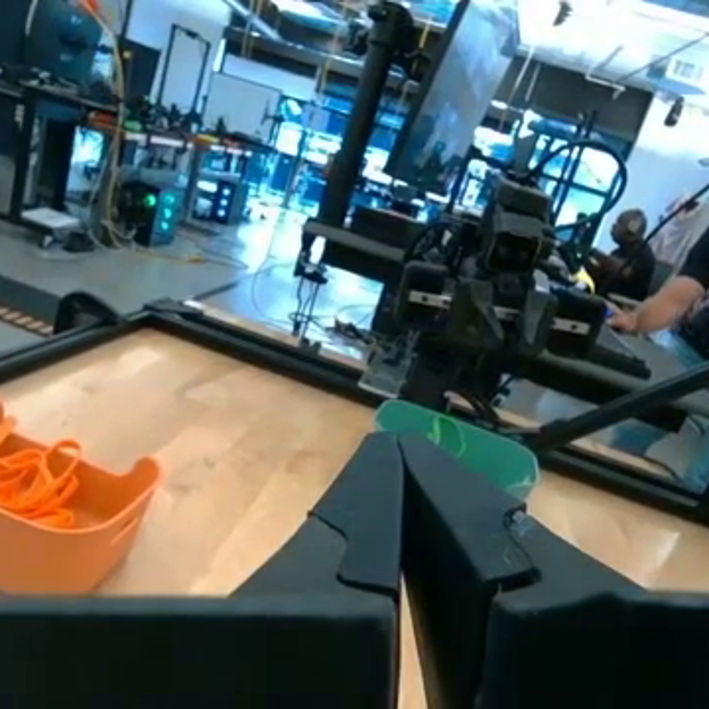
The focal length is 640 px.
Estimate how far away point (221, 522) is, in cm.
46.5
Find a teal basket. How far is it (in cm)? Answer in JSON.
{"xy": [489, 453], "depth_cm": 63.2}
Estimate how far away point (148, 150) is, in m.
4.576
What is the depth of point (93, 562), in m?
0.342
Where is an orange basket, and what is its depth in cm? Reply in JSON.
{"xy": [24, 558], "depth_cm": 32.6}
